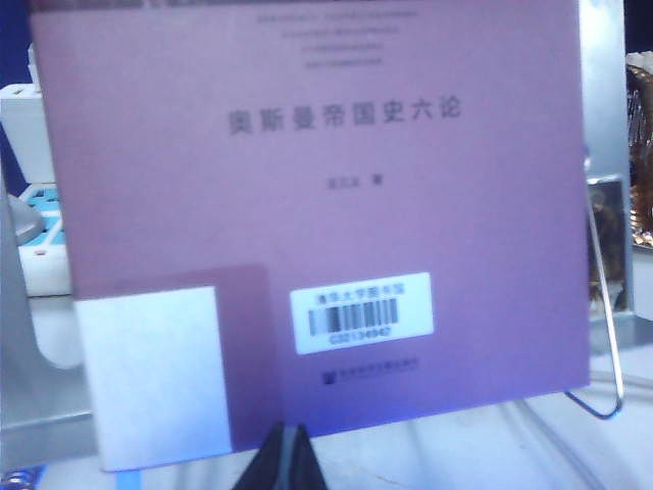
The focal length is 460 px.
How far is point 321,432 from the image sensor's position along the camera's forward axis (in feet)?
0.414

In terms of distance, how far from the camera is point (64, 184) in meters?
0.115

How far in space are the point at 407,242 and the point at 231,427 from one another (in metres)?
0.068

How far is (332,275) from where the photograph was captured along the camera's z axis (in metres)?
0.124

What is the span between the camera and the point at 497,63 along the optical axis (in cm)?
12.8

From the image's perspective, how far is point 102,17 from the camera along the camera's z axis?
112mm

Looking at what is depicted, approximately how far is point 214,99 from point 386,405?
0.306ft

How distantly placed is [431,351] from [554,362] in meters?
0.037

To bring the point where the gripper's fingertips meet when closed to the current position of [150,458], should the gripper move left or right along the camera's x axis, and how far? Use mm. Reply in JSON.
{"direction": "left", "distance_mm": 39}

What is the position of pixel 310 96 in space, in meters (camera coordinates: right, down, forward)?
(-0.006, -0.039, 0.122)

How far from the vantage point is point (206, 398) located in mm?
121

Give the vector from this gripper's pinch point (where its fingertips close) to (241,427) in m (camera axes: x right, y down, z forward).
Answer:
(-0.016, 0.010, 0.028)

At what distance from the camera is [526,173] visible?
0.429 ft

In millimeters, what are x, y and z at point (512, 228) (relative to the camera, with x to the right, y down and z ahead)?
(50, -5, 131)

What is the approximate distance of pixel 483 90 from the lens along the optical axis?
0.419 ft

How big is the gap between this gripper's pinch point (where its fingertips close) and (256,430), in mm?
33

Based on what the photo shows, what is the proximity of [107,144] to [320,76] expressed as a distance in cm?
5.6

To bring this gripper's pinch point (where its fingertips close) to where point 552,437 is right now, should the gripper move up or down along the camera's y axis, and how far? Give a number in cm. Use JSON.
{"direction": "down", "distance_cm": 6.1}

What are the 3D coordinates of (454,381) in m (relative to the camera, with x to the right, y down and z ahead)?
(0.033, 0.038, 0.130)

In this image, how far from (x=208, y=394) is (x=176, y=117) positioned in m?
0.072

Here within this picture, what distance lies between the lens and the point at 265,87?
120 millimetres
